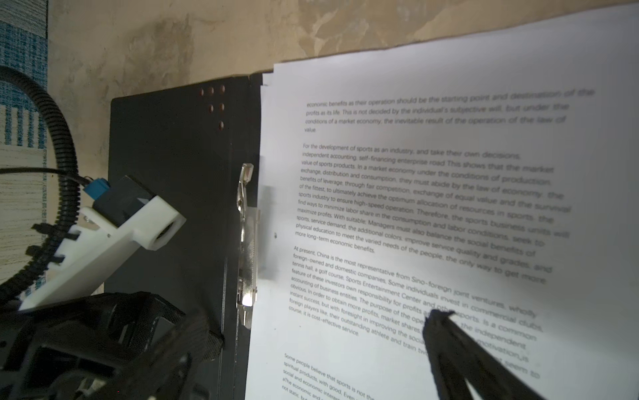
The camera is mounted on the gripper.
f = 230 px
**Question:** Measured horizontally, which side edge of the photo is a longer distance from the paper at (453, 193): right or left?
**Answer:** Left.

**Question:** Would packing the metal clip away shrink the tally of items right of the gripper in the camera's view?
**Answer:** No.

**Question:** Were the paper at (453, 193) exchanged with an item placed at the very middle of the picture, in which direction, left or right, would the paper at (453, 193) be carried?
**Answer:** Left.

